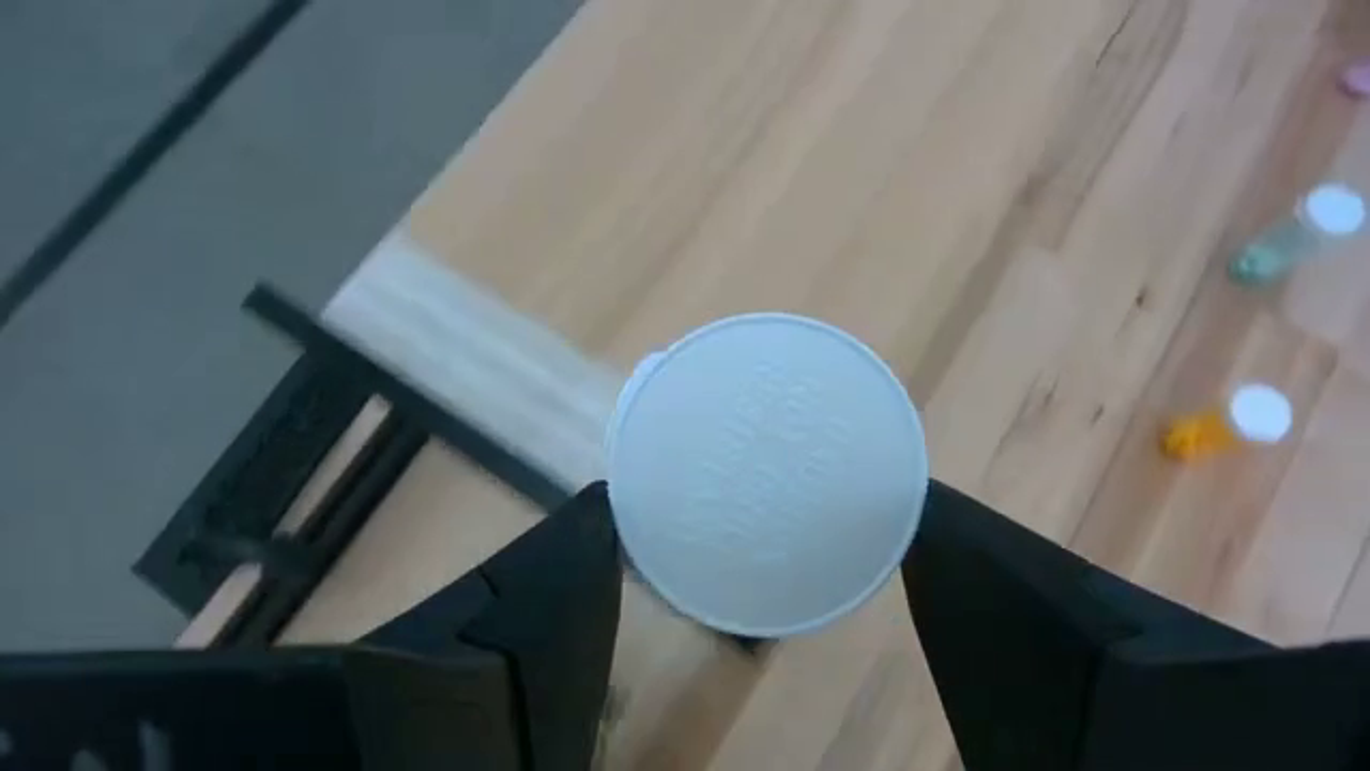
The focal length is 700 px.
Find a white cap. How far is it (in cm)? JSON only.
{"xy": [767, 452], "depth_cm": 9.5}
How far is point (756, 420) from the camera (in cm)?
9.5
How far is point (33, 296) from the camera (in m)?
1.372
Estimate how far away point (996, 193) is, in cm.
25.9
